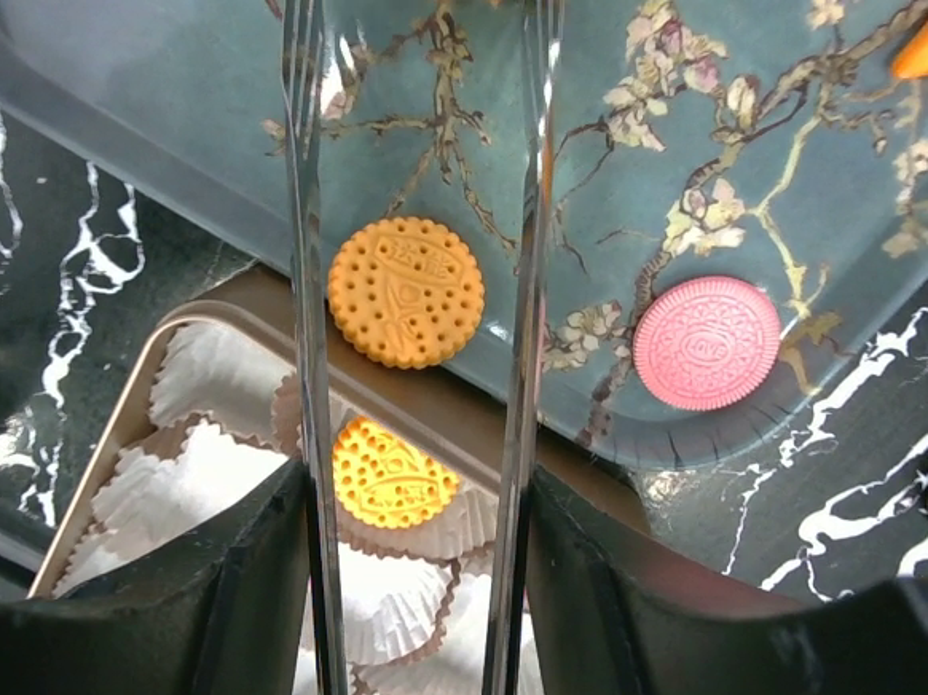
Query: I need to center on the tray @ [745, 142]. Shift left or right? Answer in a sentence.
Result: To bring the tool in line with the tray @ [745, 142], nudge it right.
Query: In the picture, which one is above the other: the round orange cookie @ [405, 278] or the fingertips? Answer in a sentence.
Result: In the picture, the round orange cookie @ [405, 278] is above the fingertips.
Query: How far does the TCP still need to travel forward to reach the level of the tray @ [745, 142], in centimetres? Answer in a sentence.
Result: The remaining forward travel before the fingers are even with the tray @ [745, 142] is 8.9 cm.
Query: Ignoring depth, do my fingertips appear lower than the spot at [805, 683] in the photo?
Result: No.
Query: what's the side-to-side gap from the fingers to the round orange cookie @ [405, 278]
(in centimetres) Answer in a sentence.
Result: The side offset from the fingertips to the round orange cookie @ [405, 278] works out to 0.3 cm to the left.
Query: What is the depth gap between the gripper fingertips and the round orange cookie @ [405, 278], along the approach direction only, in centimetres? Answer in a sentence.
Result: In the pointing direction, the distance still to close between the jaws and the round orange cookie @ [405, 278] is 6.6 cm.
